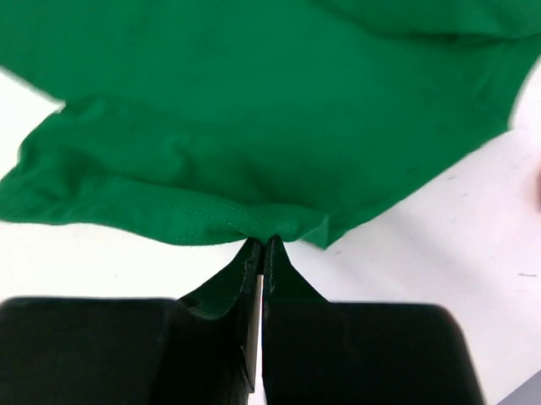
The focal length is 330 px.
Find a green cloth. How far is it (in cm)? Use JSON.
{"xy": [221, 121], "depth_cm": 20.3}
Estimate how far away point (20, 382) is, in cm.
2.9
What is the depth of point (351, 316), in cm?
3.3
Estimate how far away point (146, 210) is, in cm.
20.2
